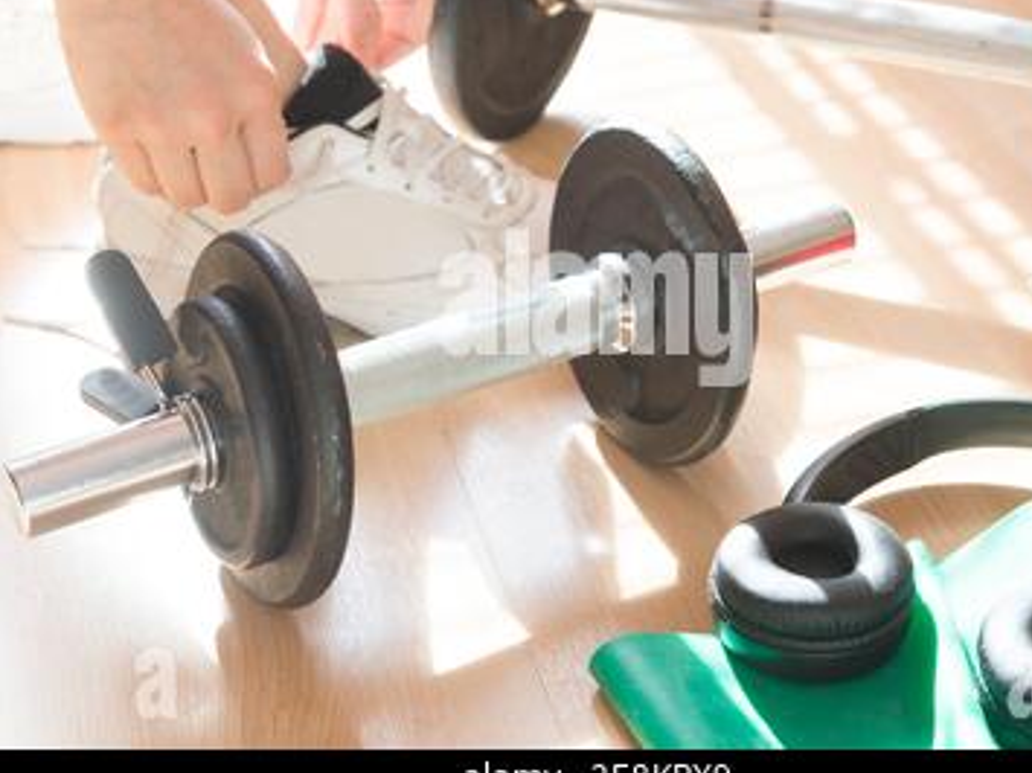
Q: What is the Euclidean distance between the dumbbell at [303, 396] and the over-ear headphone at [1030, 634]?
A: 28.4 centimetres.
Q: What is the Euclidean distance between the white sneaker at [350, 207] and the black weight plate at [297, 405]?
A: 25.8 centimetres.
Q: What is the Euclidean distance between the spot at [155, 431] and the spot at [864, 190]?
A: 48.2 centimetres.
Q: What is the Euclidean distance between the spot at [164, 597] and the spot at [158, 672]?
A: 4.8 centimetres.
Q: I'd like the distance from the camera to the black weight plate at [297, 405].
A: 108.6 centimetres.
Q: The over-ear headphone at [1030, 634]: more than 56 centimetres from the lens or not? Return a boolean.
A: True
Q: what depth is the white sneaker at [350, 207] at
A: 133.0 centimetres.
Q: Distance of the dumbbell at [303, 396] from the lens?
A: 107.7 centimetres.
